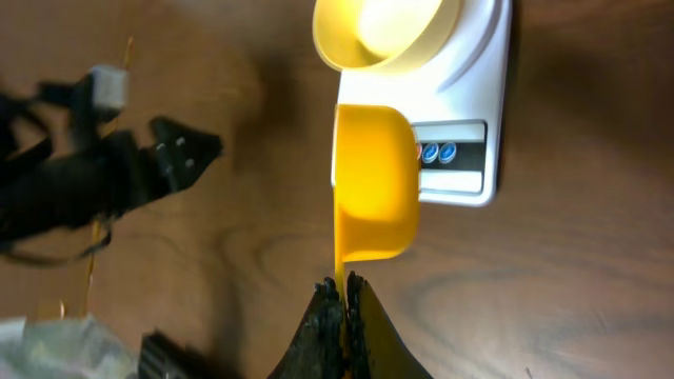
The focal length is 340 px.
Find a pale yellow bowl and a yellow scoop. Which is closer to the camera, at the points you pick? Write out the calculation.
Pale yellow bowl: at (380, 36), depth ≈ 28.8 cm
Yellow scoop: at (375, 145), depth ≈ 10.0 cm
Compare the depths: 10.0 < 28.8
Closer: yellow scoop
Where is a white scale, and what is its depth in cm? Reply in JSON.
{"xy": [445, 95], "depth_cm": 26.3}
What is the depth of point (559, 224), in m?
0.225
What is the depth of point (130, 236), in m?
0.674
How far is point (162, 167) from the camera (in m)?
0.292
